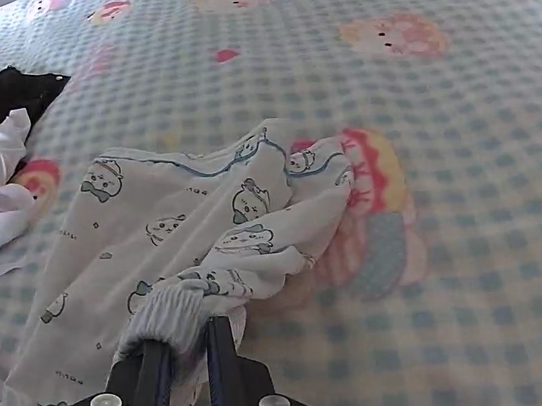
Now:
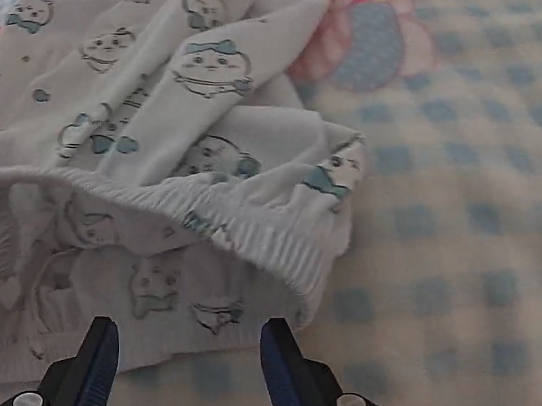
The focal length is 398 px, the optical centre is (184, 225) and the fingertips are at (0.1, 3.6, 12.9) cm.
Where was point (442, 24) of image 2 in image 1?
[437, 235]
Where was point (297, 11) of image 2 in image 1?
[322, 202]
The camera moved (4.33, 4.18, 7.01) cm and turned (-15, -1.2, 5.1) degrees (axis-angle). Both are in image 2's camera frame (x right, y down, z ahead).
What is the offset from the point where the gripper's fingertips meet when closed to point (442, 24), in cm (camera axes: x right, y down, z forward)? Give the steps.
In image 1: (437, 235)
Lens distortion: too large to triangulate
Estimated depth ≈ 17.3 cm
Right of the camera ≈ 15.0 cm
Down from the camera ≈ -11.7 cm
From the fingertips = (right, down, depth) − fingertips = (15.0, -11.7, 17.3) − (0.1, 3.6, 12.9) = (14.9, -15.3, 4.4) cm
Between the fingers? no
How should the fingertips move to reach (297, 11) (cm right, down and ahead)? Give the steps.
In image 1: (322, 202)
Lens distortion: too large to triangulate
Estimated depth ≈ 19.7 cm
Right of the camera ≈ 6.4 cm
Down from the camera ≈ -12.2 cm
From the fingertips = (right, down, depth) − fingertips = (6.4, -12.2, 19.7) − (0.1, 3.6, 12.9) = (6.3, -15.8, 6.8) cm
Between the fingers? no
